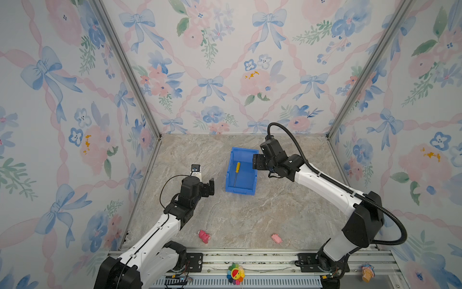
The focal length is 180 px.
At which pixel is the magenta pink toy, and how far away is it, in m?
(205, 237), 0.791 m
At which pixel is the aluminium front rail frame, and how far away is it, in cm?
(220, 269), 74.7 cm
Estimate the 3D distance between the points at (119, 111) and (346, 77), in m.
1.159
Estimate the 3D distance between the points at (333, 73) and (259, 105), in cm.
41.0
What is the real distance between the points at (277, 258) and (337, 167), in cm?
64.5
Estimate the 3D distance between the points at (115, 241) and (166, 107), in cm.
74.8
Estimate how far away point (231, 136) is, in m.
1.223
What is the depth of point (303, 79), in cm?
95.8
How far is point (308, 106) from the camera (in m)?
1.091
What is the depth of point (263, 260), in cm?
77.4
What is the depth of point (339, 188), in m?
0.486
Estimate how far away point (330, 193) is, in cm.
49.2
